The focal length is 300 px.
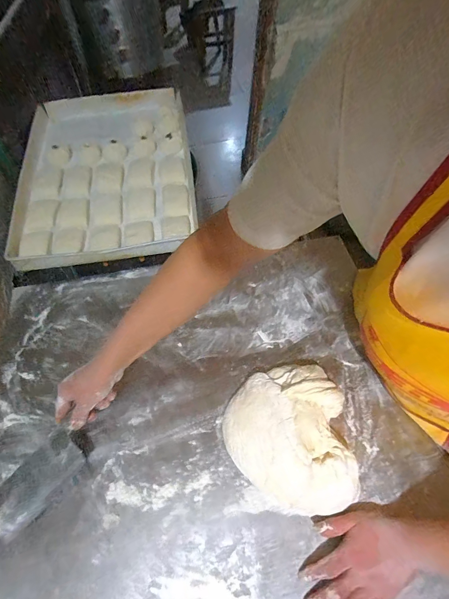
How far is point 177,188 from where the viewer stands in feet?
2.542

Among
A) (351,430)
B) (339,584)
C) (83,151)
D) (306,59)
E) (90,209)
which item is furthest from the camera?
(306,59)

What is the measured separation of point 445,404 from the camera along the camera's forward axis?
0.375m

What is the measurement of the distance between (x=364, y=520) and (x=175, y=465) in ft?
0.937

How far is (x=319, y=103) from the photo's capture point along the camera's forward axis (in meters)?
0.259

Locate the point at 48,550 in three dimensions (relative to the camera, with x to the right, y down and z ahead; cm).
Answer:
(-27.0, 38.6, 40.1)

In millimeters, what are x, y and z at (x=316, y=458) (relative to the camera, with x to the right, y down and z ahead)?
(132, 238, 438)

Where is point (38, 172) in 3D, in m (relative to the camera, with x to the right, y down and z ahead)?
(-0.505, -0.335, 0.787)

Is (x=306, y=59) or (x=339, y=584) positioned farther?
(x=306, y=59)

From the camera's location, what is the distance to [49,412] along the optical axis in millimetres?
508

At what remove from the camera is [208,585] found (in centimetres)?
39.4

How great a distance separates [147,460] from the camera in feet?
1.535

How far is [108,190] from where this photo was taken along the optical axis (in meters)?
0.767

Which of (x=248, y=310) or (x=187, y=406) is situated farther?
(x=248, y=310)

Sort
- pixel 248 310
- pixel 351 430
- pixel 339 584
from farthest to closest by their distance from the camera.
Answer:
pixel 248 310, pixel 351 430, pixel 339 584

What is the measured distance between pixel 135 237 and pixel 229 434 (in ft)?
1.510

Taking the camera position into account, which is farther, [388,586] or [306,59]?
[306,59]

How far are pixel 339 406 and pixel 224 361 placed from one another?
21.1cm

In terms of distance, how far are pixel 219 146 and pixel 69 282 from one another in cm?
188.1

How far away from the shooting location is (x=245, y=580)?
39.9cm

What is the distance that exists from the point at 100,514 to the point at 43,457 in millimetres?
129

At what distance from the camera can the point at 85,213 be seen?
2.418 ft

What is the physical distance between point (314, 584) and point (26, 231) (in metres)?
0.864
